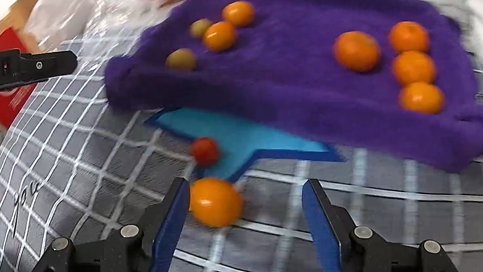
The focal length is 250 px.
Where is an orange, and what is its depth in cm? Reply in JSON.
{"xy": [216, 201], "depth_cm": 14.6}
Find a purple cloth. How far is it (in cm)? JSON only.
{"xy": [280, 72], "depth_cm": 23.1}
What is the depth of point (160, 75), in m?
0.209
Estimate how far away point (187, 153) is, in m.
0.199
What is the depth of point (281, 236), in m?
0.147
